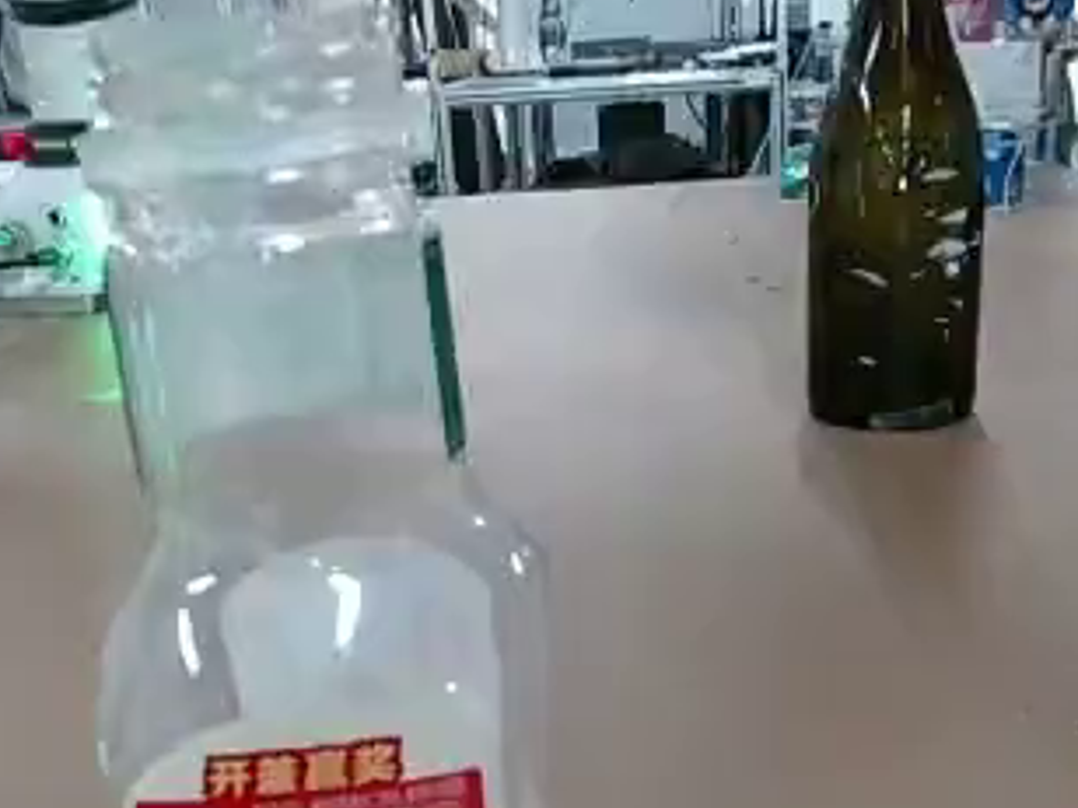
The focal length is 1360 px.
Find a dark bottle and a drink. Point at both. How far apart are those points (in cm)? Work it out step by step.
Dark bottle: at (894, 239), depth ≈ 64.5 cm
Drink: at (320, 718), depth ≈ 15.5 cm
Gap in the image plane ≈ 25.3 cm
Depth gap = 64.5 − 15.5 = 49.0 cm
Straight-line distance = √(gap in the image plane² + depth gap²) = √(25.3² + 49.0²) = 55.1 cm
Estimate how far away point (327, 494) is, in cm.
15.7
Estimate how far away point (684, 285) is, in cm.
109.3
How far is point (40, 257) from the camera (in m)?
1.133
